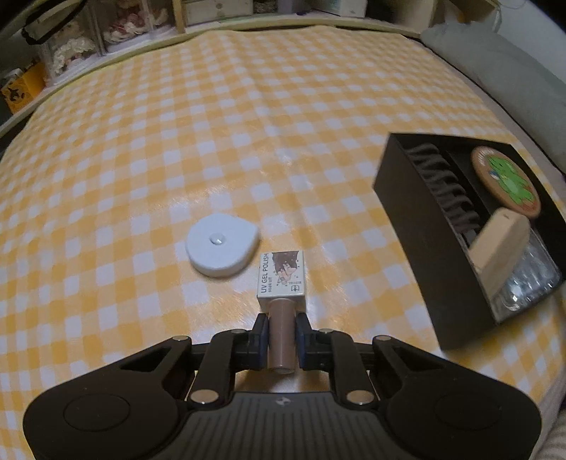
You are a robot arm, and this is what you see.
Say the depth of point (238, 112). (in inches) About 11.4 in.
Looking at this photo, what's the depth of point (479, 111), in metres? Maybe 0.353 m.
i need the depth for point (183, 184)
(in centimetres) It's 23.9 cm away.
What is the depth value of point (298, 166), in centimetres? Approximately 25.6 cm.
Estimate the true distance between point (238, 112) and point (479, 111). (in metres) approx 0.467 m
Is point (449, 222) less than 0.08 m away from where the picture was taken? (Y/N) N.
